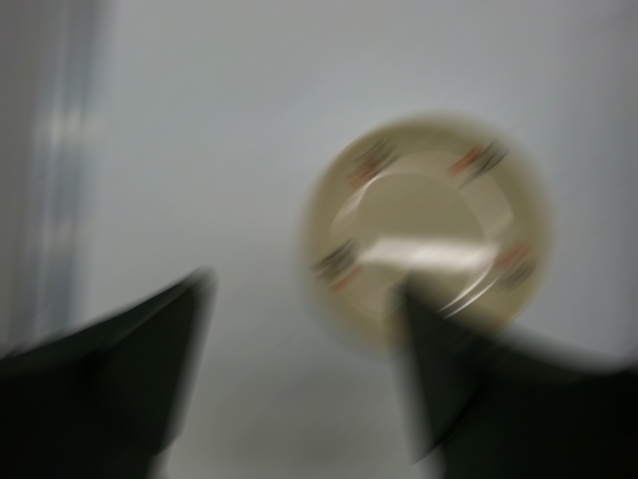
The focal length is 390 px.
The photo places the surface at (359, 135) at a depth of 273 mm.
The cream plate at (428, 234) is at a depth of 262 mm.
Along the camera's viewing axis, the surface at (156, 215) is 285 mm out.
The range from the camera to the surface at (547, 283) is 257 mm.
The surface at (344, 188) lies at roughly 264 mm from the camera.
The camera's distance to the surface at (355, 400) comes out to 266 mm.
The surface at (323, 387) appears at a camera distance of 268 mm.
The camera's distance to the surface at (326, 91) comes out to 276 mm.
